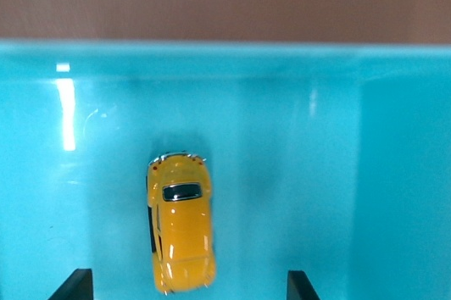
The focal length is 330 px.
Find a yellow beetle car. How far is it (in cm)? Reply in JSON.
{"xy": [180, 231], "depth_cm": 21.3}
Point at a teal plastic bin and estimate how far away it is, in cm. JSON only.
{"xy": [396, 158], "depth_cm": 24.1}
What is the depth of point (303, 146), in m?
0.26
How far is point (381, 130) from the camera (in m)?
0.25
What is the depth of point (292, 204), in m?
0.27
